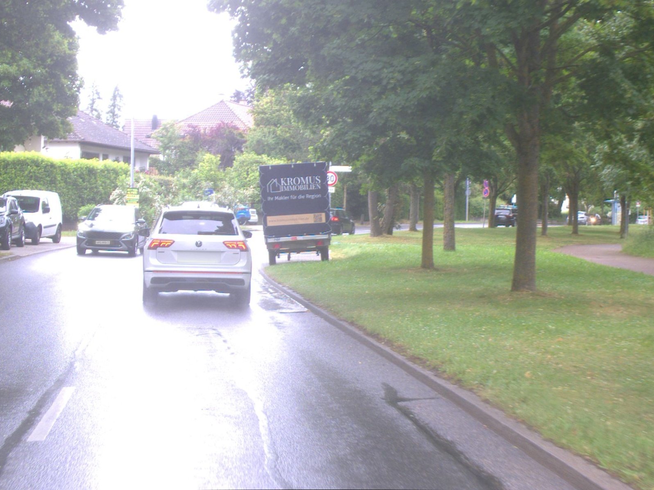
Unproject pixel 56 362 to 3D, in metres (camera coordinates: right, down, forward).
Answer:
(-2.85, 1.23, 14.72)

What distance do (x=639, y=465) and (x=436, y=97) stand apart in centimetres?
1110

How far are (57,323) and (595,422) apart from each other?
36.7ft

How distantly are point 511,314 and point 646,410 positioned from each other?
8.82 meters

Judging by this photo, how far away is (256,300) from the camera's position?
22807 mm

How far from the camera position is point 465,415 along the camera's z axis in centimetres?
1091

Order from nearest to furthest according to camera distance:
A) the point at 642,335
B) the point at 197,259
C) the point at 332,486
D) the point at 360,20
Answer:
the point at 332,486 < the point at 642,335 < the point at 360,20 < the point at 197,259

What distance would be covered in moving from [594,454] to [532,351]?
5.79 m

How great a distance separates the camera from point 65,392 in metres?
12.0

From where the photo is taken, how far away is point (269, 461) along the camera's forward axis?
8.78m

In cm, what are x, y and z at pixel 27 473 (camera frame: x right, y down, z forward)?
(-176, 134, 825)

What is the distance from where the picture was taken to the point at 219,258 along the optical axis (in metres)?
22.3

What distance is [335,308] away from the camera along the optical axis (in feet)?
71.6

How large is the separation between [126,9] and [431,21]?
11.9 meters

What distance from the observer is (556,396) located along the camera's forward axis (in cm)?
1072

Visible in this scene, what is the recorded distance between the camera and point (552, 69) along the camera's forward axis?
24292 millimetres

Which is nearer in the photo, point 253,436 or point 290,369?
point 253,436

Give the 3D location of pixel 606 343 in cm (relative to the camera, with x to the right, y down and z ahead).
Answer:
(301, 105, 1510)

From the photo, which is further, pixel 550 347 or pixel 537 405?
pixel 550 347

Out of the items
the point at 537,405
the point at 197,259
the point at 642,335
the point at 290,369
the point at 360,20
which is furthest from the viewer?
the point at 197,259

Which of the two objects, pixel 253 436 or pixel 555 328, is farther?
pixel 555 328

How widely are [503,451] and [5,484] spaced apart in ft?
10.8

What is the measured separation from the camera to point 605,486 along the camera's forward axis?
303 inches
